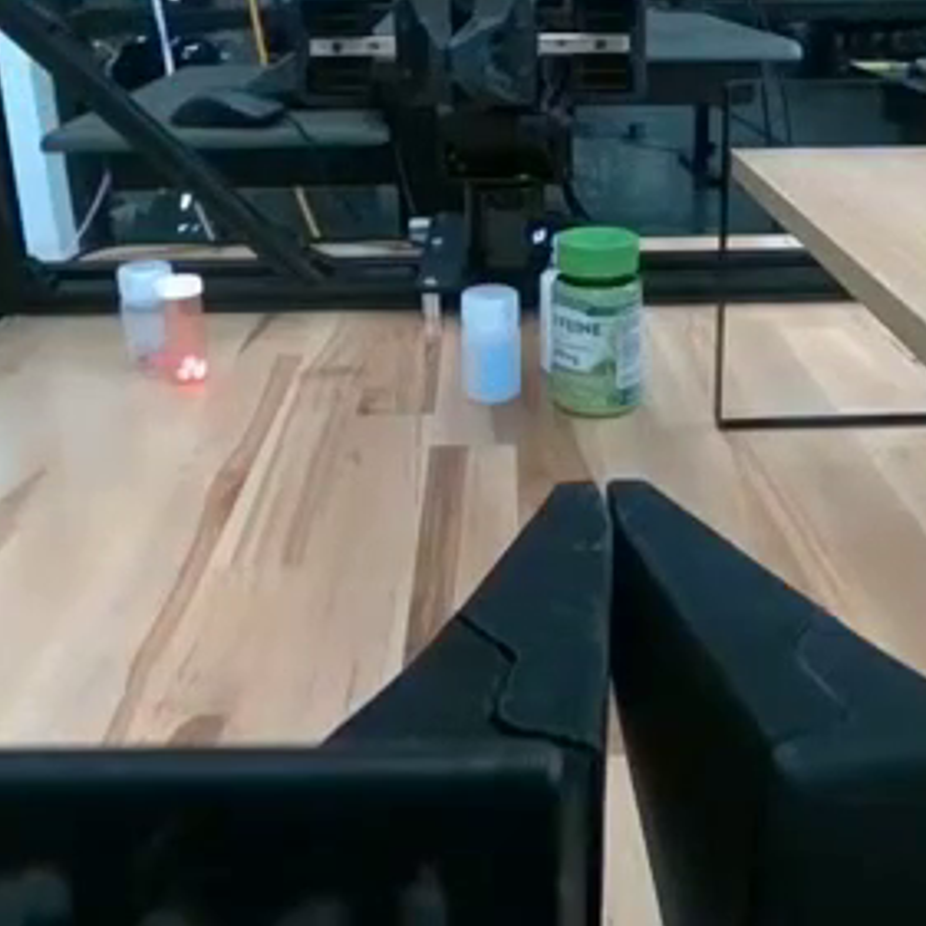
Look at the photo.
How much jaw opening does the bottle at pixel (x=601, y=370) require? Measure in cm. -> 4.5 cm.
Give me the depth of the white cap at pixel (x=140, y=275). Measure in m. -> 0.636 m.
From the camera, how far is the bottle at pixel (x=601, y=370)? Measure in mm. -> 567 mm.
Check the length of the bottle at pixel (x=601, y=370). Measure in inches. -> 3.9 in.
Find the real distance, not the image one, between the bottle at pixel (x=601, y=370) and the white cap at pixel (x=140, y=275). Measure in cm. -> 28.4 cm.
